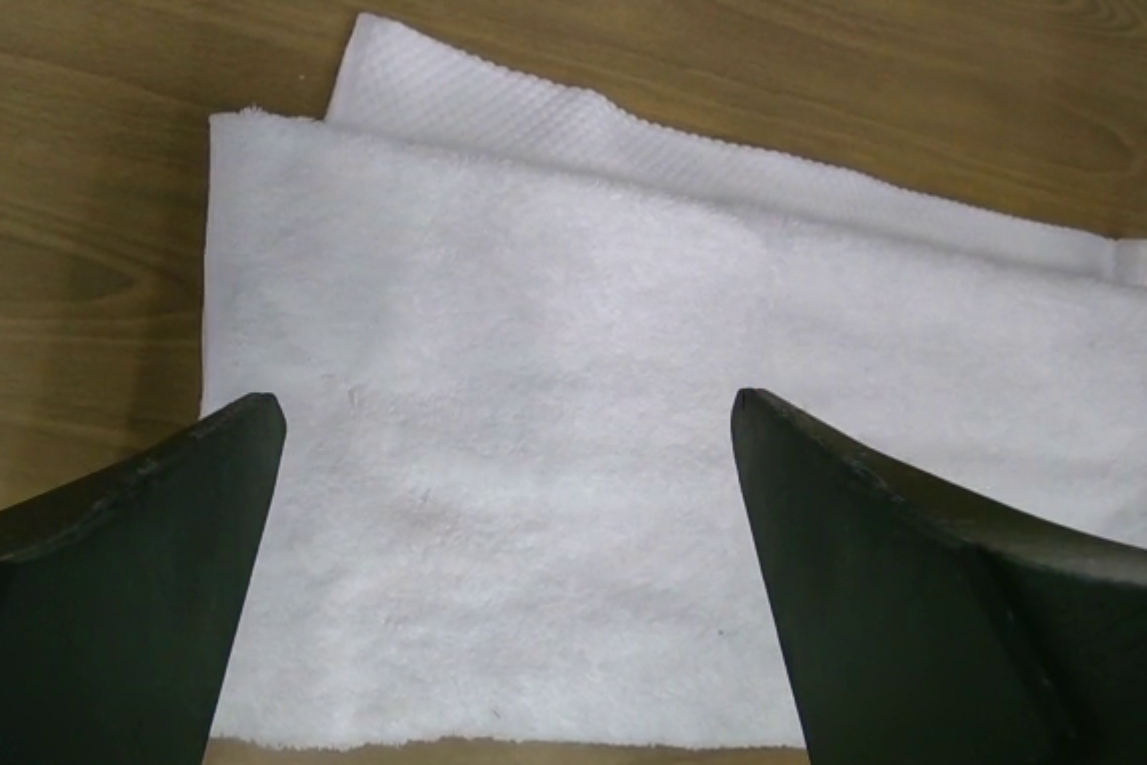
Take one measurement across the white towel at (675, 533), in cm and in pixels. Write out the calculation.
Physical size ≈ 19.7 cm
Endpoints: (675, 197), (675, 743)
Apparent size = 743 - 197 = 546 px
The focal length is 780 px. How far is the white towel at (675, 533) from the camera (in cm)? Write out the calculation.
Depth = focal length × physical size / apparent size = 780 × 19.7 / 546 = 28.1 cm
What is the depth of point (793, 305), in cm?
29.2
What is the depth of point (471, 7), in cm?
28.9
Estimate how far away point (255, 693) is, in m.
0.212
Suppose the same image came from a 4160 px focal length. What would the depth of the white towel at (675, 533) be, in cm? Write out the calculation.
Depth = focal length × physical size / apparent size = 4160 × 19.7 / 546 = 150.1 cm
